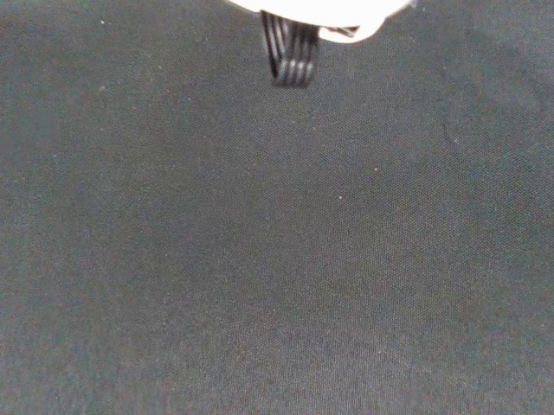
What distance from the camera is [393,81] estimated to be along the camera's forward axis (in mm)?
220

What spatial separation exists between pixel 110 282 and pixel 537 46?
0.663 feet

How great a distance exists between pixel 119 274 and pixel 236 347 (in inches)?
2.42

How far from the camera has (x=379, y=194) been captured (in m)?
0.22

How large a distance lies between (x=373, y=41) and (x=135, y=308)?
152 millimetres

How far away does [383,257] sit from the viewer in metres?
0.21

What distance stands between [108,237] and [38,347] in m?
0.06

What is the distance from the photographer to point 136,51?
0.793 feet

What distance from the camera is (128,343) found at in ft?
0.75

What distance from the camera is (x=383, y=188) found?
216 millimetres

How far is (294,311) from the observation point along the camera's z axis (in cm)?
21.8

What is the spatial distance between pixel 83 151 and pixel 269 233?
0.09m

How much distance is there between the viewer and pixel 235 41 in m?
0.23

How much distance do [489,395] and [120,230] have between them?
16.5 centimetres

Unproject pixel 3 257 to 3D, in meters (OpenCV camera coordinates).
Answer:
(-0.126, 0.022, 0.243)

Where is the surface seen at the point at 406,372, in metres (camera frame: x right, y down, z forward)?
(0.050, 0.064, 0.208)

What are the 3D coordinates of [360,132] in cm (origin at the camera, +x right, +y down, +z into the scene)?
(3.4, -3.2, 22.0)

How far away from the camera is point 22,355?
237 millimetres
